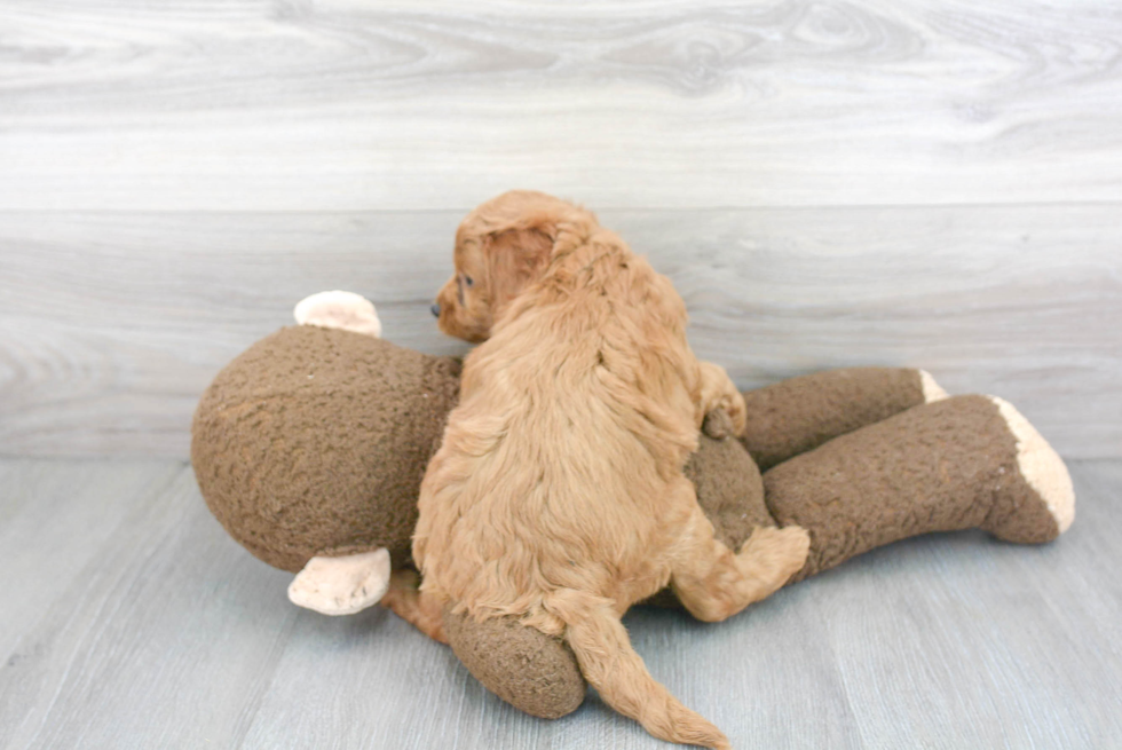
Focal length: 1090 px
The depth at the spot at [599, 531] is 60.4 centimeters.
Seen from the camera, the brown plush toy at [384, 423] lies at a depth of 67.9 centimeters.
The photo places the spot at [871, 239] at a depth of 79.6 centimeters.
